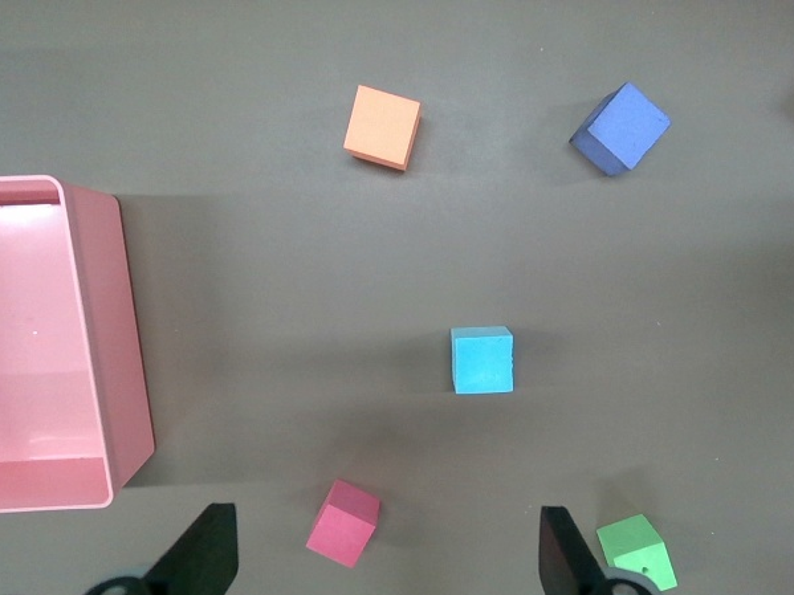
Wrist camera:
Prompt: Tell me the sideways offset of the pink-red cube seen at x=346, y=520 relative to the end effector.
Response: Left: 7.4 cm

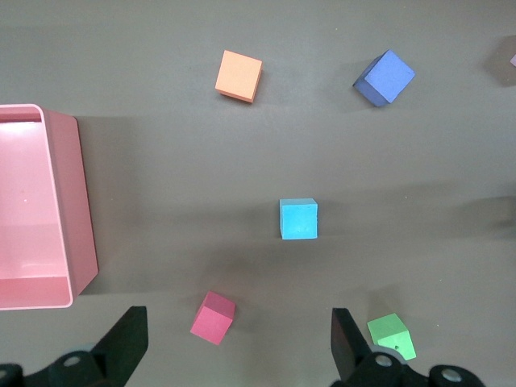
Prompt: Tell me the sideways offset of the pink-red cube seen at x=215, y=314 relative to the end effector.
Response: Left: 7.0 cm

